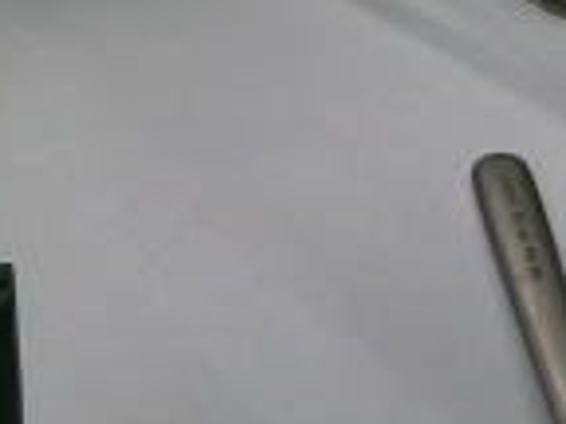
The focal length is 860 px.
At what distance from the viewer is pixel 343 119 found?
212 mm

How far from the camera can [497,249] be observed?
17.7 cm

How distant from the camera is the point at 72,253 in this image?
0.634ft

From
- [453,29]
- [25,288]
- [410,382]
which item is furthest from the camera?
[453,29]

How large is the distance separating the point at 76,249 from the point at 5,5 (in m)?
0.112

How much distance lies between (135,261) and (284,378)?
1.86 inches

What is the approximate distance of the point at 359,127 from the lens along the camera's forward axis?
0.209m

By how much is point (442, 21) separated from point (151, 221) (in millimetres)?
98

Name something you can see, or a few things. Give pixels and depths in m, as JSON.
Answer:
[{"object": "bench", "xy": [37, 107], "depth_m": 0.232}, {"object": "handles", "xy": [556, 351], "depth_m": 0.158}]

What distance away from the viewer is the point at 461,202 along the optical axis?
18.9 cm

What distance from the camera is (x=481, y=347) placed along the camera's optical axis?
6.41 inches

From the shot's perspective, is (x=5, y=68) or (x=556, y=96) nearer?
(x=556, y=96)

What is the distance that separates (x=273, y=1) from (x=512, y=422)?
146 mm

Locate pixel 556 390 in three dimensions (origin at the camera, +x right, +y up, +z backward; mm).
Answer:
(49, -32, -153)

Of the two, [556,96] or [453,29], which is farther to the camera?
[453,29]

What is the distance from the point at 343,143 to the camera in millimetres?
206

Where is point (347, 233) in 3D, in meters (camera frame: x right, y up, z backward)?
(0.014, -0.005, -0.187)

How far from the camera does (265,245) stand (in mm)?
188
